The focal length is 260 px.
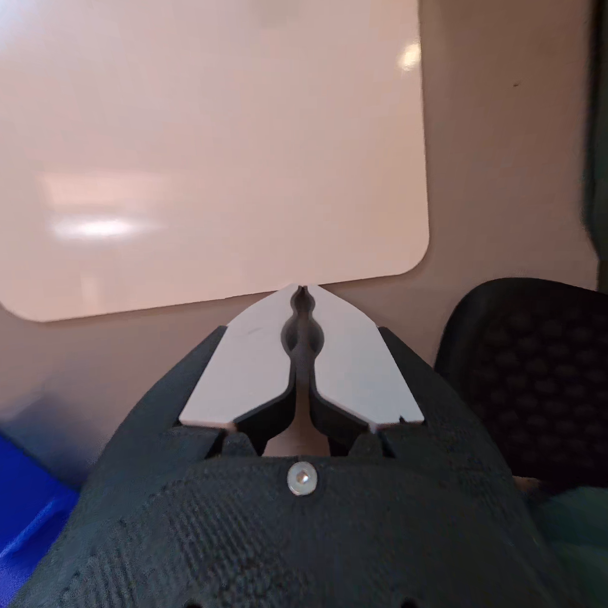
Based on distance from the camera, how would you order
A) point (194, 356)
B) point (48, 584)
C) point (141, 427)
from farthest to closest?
1. point (194, 356)
2. point (141, 427)
3. point (48, 584)

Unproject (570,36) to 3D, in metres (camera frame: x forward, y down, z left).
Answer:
(0.153, -0.161, -0.160)

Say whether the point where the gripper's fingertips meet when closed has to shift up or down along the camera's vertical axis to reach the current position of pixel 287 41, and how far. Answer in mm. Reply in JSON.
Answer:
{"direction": "up", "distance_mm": 127}

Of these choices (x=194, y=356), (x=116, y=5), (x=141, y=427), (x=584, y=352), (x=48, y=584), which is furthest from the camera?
(x=584, y=352)

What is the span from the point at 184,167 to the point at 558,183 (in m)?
0.228

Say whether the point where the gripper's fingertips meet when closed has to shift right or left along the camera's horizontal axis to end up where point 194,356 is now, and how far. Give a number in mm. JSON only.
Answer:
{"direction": "left", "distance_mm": 35}

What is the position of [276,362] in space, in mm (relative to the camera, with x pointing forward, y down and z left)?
(81, 18, 9)

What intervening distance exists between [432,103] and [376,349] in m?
0.153

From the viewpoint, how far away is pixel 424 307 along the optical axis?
0.161 m

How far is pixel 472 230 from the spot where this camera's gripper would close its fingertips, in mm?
113

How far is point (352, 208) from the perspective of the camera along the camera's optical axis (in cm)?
14.7

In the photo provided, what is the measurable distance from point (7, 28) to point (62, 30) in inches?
0.90

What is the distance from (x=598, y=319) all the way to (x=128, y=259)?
27.9 centimetres

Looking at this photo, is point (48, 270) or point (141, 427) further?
point (48, 270)

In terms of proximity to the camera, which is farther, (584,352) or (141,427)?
(584,352)

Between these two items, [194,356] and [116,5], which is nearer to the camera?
[194,356]

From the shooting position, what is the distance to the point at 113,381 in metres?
0.140

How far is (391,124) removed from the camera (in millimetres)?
145

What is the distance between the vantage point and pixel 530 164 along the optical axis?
160 mm

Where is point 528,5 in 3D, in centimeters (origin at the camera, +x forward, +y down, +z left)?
(14.8, -17.3, -13.0)

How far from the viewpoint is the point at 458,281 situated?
0.162 meters

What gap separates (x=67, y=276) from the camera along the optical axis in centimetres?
13.1

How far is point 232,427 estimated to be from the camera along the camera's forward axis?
0.207 ft

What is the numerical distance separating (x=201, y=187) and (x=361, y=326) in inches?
4.33

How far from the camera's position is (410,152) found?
14.8 centimetres

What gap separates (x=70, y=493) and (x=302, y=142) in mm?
222

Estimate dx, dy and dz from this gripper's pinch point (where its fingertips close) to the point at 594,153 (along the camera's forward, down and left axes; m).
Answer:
(0.019, -0.088, -0.187)
